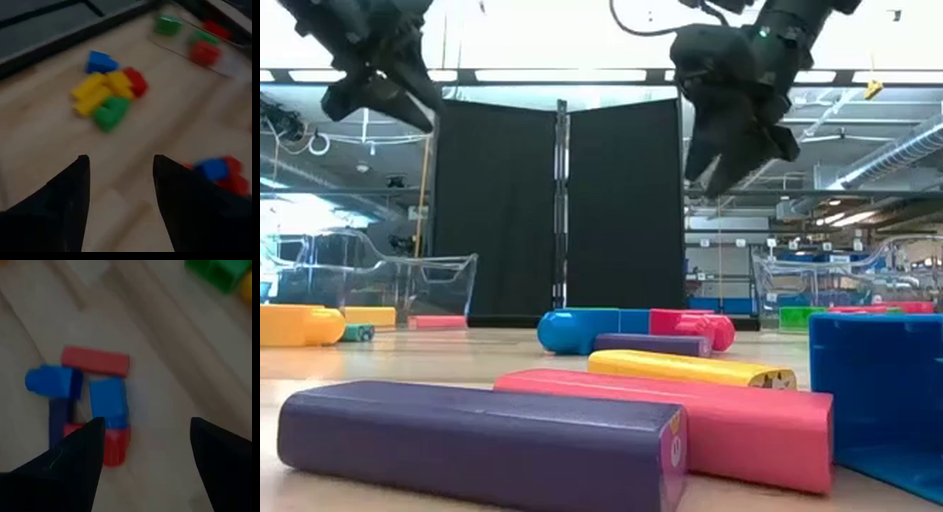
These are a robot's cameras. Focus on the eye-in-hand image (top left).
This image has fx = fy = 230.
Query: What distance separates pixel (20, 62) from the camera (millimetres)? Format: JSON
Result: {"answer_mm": 384}
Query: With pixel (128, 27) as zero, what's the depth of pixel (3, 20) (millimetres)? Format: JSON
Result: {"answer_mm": 983}
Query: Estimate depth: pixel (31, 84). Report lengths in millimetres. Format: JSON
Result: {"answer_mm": 383}
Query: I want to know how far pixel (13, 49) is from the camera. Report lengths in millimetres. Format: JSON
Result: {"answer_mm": 1438}
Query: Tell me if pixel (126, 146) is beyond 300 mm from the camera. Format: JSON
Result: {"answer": true}
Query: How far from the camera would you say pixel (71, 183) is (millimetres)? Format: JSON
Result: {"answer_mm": 73}
